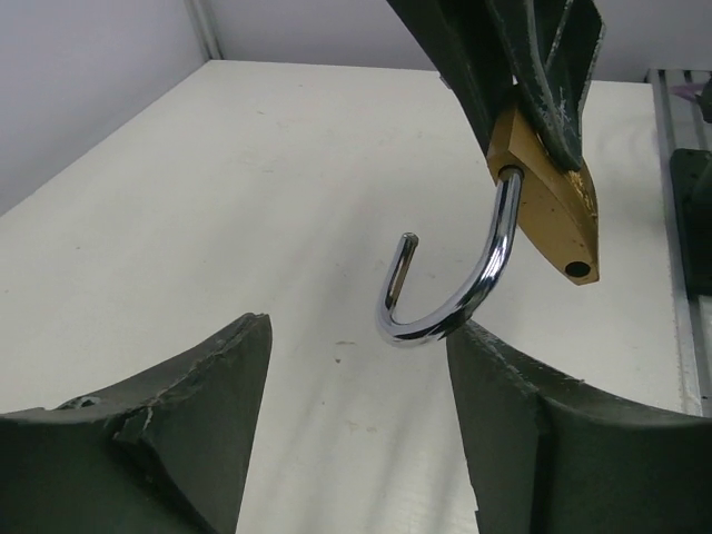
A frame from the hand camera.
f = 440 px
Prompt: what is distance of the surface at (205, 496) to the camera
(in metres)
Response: Looks like 0.082 metres.

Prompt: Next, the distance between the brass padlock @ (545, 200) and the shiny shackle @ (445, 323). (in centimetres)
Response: It comes to 6.4 centimetres.

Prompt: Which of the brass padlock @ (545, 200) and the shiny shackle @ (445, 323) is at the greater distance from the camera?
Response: The brass padlock is further.

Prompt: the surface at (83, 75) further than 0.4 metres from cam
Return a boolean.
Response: True

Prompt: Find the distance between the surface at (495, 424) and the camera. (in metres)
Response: Depth: 0.086 metres.

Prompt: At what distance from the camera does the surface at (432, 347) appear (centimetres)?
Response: Its depth is about 33.3 centimetres.

